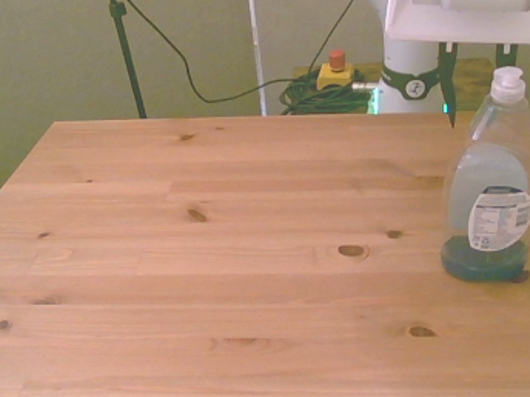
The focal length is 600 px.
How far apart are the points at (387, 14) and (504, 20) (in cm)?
12.1
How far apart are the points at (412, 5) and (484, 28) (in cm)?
7.9
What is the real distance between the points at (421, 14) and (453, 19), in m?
0.034
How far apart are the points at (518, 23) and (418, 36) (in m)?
0.103
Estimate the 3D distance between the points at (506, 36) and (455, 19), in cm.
5.6
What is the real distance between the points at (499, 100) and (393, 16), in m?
0.151
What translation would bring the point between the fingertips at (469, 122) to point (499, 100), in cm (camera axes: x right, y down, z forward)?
2.7, -2.2, -2.7
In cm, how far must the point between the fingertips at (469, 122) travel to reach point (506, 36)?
10.9
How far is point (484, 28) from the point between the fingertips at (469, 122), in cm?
11.3
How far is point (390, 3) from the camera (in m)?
0.633
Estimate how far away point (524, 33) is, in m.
0.626
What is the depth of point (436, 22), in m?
0.637
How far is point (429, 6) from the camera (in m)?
0.632
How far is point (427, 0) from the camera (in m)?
0.632
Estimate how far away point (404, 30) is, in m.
0.645
